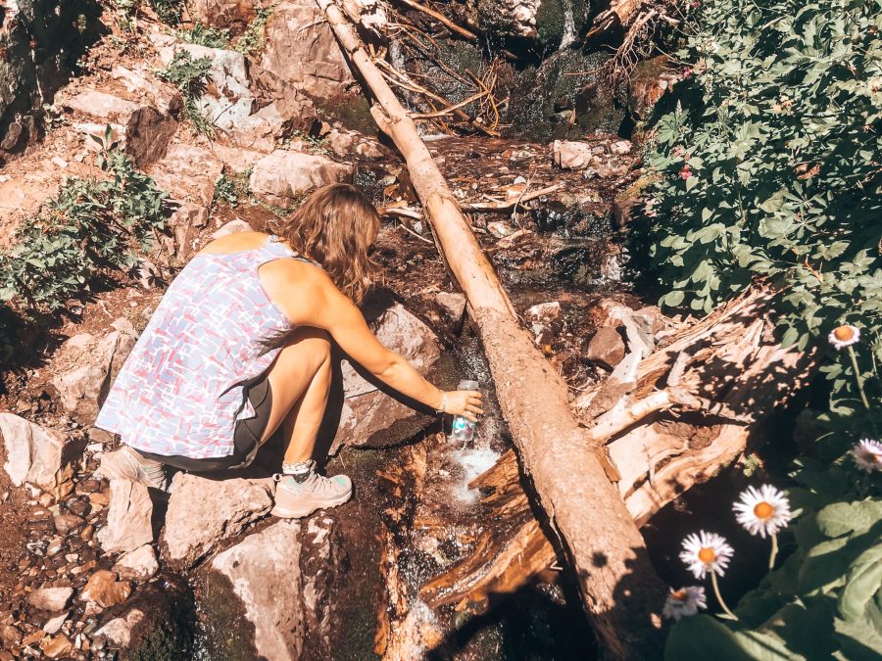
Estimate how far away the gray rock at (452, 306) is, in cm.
455.5
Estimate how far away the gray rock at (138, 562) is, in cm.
290.8
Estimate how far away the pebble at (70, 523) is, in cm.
306.8
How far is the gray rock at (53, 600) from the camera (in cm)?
269.7
